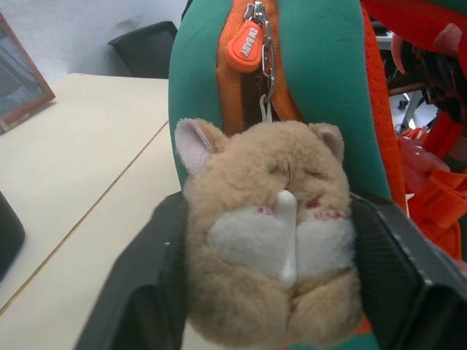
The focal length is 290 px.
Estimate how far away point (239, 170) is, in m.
0.076
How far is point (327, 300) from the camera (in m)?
0.072
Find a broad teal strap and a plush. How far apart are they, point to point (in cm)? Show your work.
Broad teal strap: pixel (322, 32), depth ≈ 9.1 cm
Plush: pixel (274, 284), depth ≈ 7.3 cm
Gap across the image ≈ 7.6 cm
Depth gap = 9.1 − 7.3 = 1.8 cm
Straight-line distance = √(gap across the image² + depth gap²) = √(7.6² + 1.8²) = 7.8 cm
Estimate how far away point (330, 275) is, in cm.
7.5
